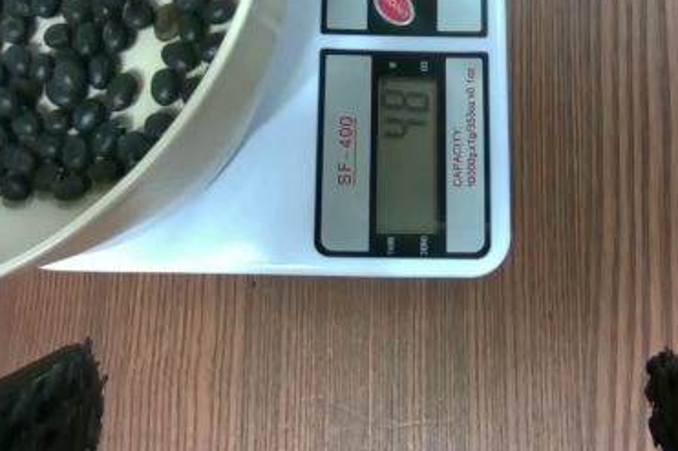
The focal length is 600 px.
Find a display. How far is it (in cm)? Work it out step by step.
Pixel: (408, 95)
Endpoints: (408, 77), (408, 234)
Apparent size = 234 − 77 = 157 px
Actual size ≈ 5.2 cm
Depth = focal length × actual size / apparent size = 600 × 5.2 / 157 = 19.9 cm
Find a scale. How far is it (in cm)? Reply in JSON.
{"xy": [359, 190], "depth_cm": 19.1}
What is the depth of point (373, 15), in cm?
19.9
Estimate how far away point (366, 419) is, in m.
0.20
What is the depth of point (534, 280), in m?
0.20
